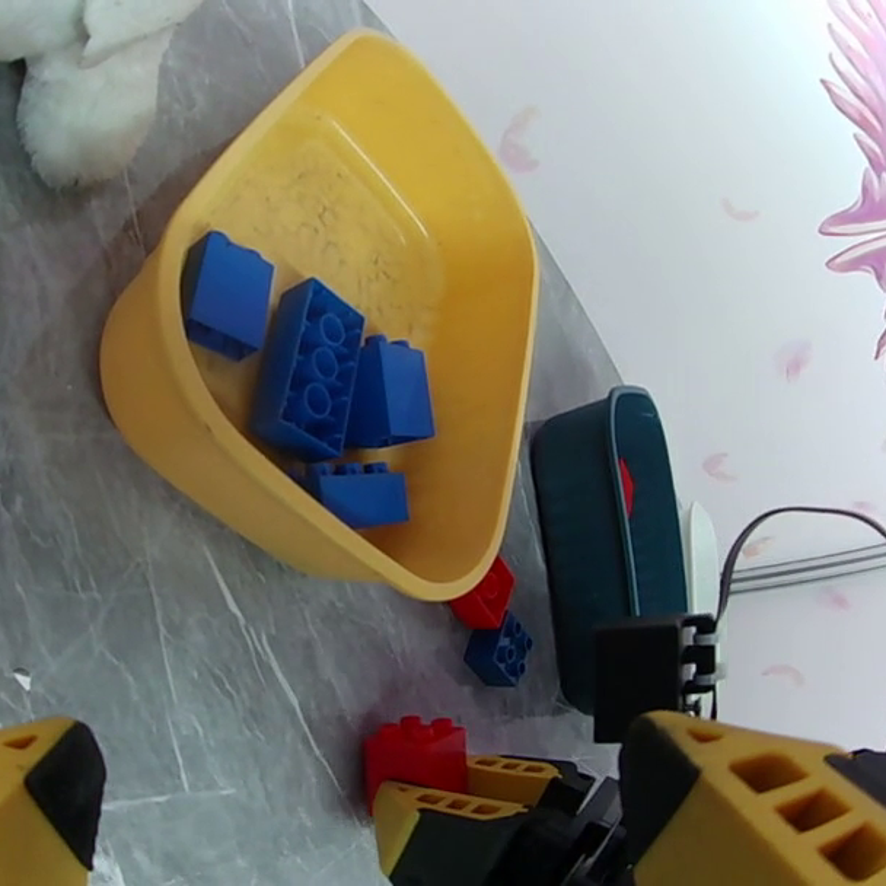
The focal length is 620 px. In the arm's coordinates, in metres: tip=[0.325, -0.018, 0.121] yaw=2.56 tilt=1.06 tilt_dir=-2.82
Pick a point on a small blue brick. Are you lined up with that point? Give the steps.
Small blue brick: at (226, 284)
Spot straight below the gripper: (89, 684)
Gap right in the picture: about 0.029 m
Gap up in the picture: about 0.139 m
Picture right, in the arm's axes = (cos(yaw), sin(yaw)) = (cos(2.56), sin(2.56)) = (-0.836, 0.549)
Picture up, in the arm's axes = (-sin(yaw), cos(yaw)) = (-0.549, -0.836)
Move = gap right * picture right + gap up * picture up = 0.029 * (-0.836, 0.549) + 0.139 * (-0.549, -0.836) = (-0.101, -0.100) m
Target = tip + move = (0.325, -0.018) + (-0.101, -0.100) = (0.224, -0.118) m
Distance to move = sqrt((-0.101)^2 + (-0.100)^2) = 0.142 m
Lined up (within 0.02 m)? 0.142 >= 0.02, so no
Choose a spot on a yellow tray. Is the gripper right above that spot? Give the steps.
Yellow tray: at (363, 185)
Spot straight below the gripper: (89, 684)
Gap right in the picture: about 0.117 m
Gap up in the picture: about 0.250 m
Picture right, in the arm's axes = (cos(yaw), sin(yaw)) = (cos(2.56), sin(2.56)) = (-0.836, 0.549)
Picture up, in the arm's axes = (-sin(yaw), cos(yaw)) = (-0.549, -0.836)
Move = gap right * picture right + gap up * picture up = 0.117 * (-0.836, 0.549) + 0.250 * (-0.549, -0.836) = (-0.235, -0.145) m
Target = tip + move = (0.325, -0.018) + (-0.235, -0.145) = (0.090, -0.163) m
Distance to move = sqrt((-0.235)^2 + (-0.145)^2) = 0.276 m
Lined up (within 0.02 m)? 0.276 >= 0.02, so no
